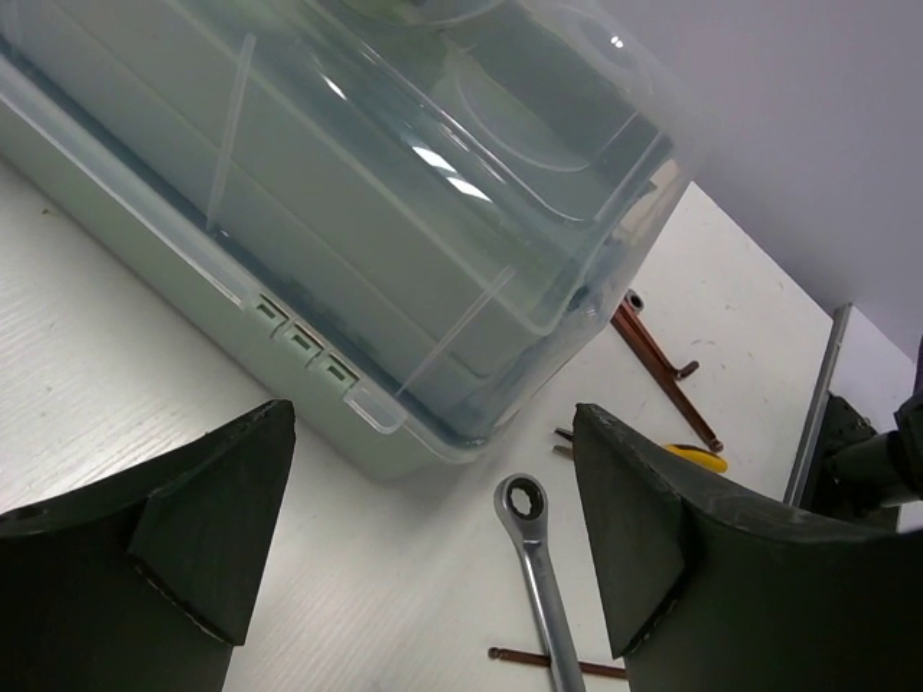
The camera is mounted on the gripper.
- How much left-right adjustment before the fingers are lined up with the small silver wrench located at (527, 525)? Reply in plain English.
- Lining my fingers up with the small silver wrench located at (527, 525) takes a sideways move of 54 millimeters right.
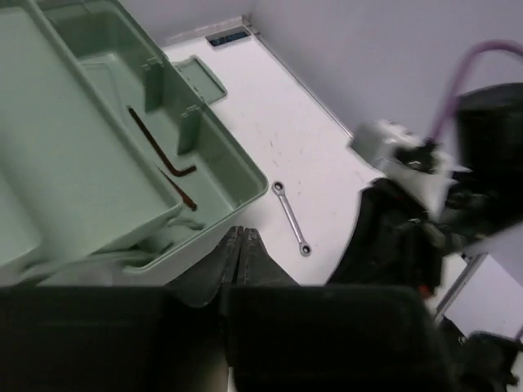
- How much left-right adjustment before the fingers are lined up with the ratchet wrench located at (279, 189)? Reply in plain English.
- Lining my fingers up with the ratchet wrench located at (279, 189) takes a sideways move of 45 millimeters right.
